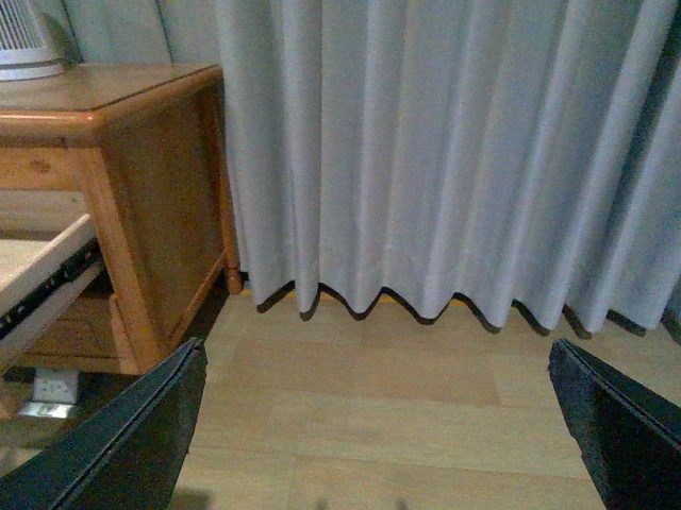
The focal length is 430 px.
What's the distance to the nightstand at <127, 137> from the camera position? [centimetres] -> 49.4 centimetres
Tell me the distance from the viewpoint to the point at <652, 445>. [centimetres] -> 7.2 centimetres
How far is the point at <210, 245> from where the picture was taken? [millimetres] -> 808 millimetres
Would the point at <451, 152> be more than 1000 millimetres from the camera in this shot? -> no
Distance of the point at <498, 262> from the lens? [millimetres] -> 823 millimetres
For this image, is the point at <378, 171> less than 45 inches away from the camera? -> yes
